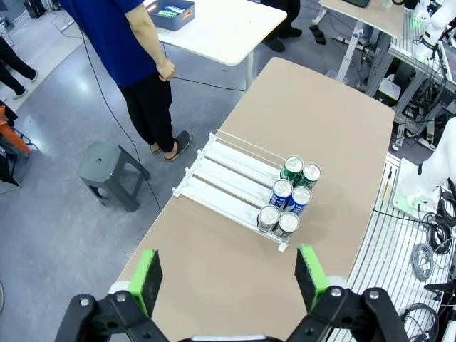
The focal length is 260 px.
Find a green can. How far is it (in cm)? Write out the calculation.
Position in the image: (292, 170)
Edges: (283, 165), (300, 173)
Apparent size = √((300 - 283)² + (173 - 165)²) = 19 px
Physical size ≈ 5.0 cm
Distance = focal length · physical size / apparent size = 260 · 5.0 / 19 = 68.4 cm
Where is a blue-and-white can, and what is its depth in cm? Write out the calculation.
Position in the image: (301, 196)
Edges: (290, 197), (307, 205)
Apparent size = √((307 - 290)² + (205 - 197)²) = 19 px
Physical size ≈ 4.8 cm
Distance = focal length · physical size / apparent size = 260 · 4.8 / 19 = 65.7 cm
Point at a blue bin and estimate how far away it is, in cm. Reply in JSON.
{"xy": [173, 24], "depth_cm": 115.3}
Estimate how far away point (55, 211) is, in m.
1.685
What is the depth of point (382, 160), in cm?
82.8
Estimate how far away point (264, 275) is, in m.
0.683
